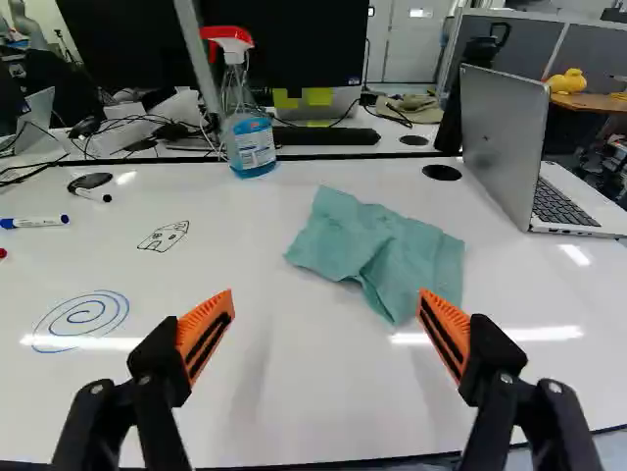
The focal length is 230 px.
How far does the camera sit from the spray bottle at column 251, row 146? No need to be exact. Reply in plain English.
The depth is 20 inches.

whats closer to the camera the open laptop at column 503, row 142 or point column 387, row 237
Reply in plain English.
Should be point column 387, row 237.

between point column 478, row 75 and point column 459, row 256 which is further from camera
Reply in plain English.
Point column 478, row 75 is the farther one.

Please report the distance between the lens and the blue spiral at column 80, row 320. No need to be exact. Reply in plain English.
Its depth is about 10 inches.

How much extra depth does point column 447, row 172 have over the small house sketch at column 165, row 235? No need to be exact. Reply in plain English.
That's about 7 inches.

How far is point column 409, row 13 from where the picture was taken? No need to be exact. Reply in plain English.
Point column 409, row 13 sits about 175 inches away.

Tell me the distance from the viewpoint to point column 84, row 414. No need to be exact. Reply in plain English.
Somewhere near 4 inches.

